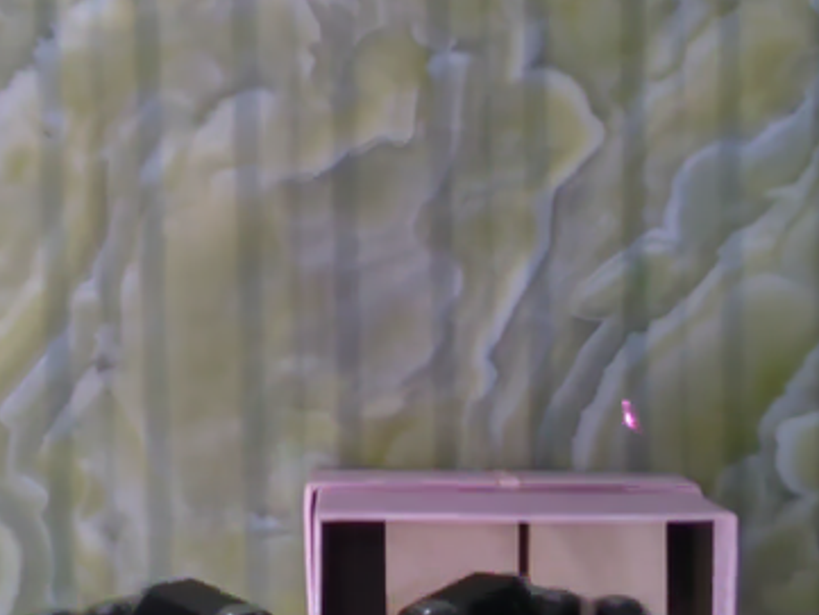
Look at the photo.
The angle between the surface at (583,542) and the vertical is 86 deg.
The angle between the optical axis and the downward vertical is 4 deg.
